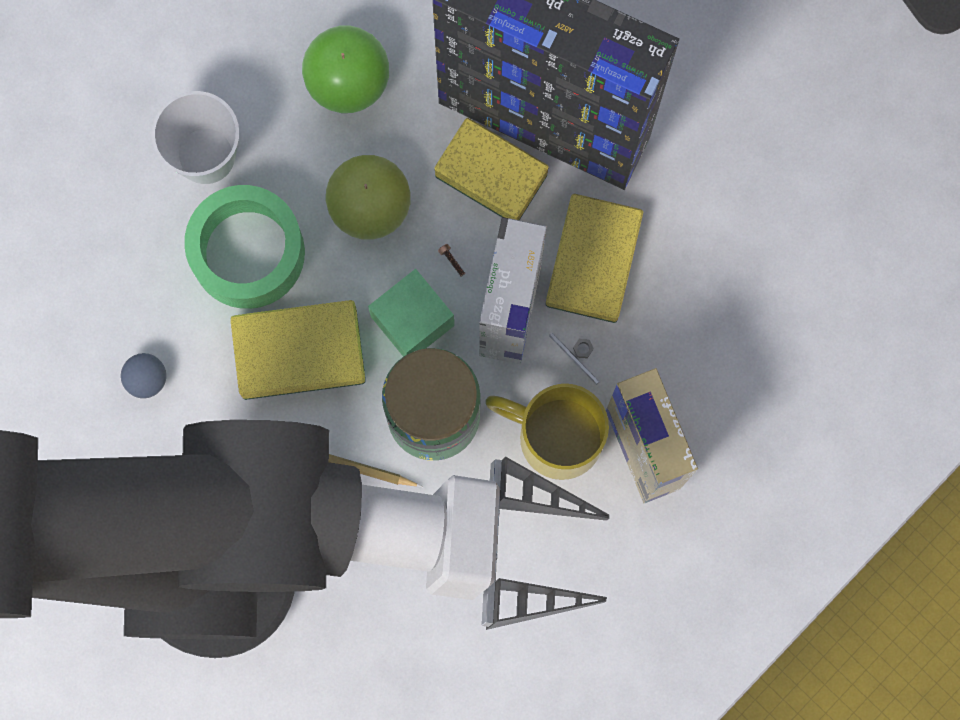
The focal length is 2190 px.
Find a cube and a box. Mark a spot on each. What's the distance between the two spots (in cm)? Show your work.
Cube: at (411, 314), depth ~ 192.6 cm
Box: at (511, 290), depth ~ 180.9 cm
Gap in the image plane ~ 8.8 cm
Depth gap = 192.6 - 180.9 = 11.7 cm
Distance = sqrt(gap in the image plane**2 + depth gap**2) = sqrt(8.8**2 + 11.7**2) = 14.6 cm
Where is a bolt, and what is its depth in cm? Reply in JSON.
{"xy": [451, 259], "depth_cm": 198.1}
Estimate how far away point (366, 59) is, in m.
1.948
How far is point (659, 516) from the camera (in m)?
1.951
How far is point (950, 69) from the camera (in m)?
2.019
